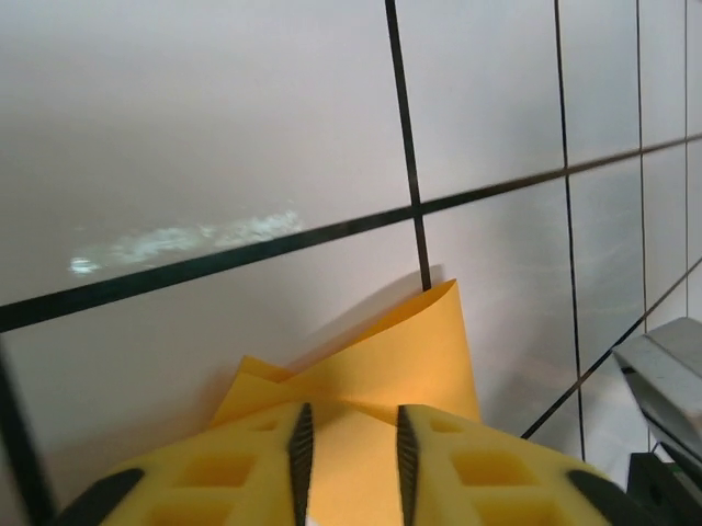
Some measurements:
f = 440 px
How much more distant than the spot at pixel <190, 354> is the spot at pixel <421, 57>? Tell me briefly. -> The spot at pixel <421, 57> sits 1.5 in further back.
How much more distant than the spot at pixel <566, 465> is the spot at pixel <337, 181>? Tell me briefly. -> The spot at pixel <337, 181> sits 1.6 in further back.
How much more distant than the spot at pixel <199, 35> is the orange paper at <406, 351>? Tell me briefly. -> The orange paper at <406, 351> sits 1.3 in further back.
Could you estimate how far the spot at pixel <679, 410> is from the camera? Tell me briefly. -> It's about 4.4 in away.
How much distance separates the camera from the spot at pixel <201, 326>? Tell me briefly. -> 3.4 in from the camera.
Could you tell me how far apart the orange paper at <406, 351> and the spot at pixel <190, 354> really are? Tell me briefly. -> About 2.2 in apart.
